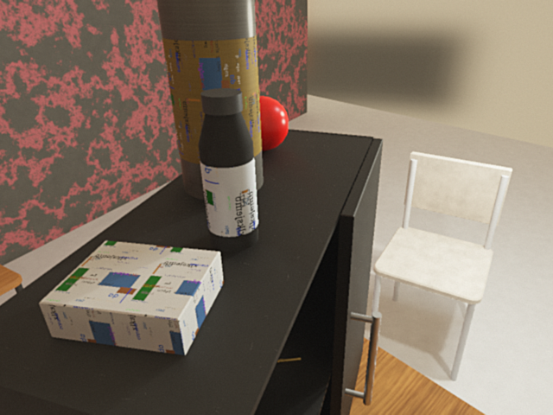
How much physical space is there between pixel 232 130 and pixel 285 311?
13.6 centimetres

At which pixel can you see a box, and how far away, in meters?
[136,296], 0.258 meters

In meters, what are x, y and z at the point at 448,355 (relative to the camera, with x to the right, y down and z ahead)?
(0.797, 0.688, 1.880)

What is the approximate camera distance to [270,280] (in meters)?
0.313

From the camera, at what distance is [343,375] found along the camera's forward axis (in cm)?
50.2

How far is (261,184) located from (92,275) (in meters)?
0.221

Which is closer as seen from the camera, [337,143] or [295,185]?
[295,185]

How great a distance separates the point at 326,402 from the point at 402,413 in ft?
0.423

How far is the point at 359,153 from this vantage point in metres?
0.545

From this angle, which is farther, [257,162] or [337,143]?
[337,143]

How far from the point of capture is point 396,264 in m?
1.753

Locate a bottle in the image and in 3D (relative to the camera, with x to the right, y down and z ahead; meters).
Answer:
(228, 171), at (-0.036, -0.027, 0.315)

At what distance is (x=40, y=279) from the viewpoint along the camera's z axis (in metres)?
0.325

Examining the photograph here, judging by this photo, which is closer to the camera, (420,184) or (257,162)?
(257,162)

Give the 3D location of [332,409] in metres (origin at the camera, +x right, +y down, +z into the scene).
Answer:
(0.073, 0.263, 0.536)

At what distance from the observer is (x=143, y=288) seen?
265 millimetres

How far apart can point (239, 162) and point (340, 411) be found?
0.387 metres

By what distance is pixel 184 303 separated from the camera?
25.0 cm

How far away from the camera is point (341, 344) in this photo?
0.478 m
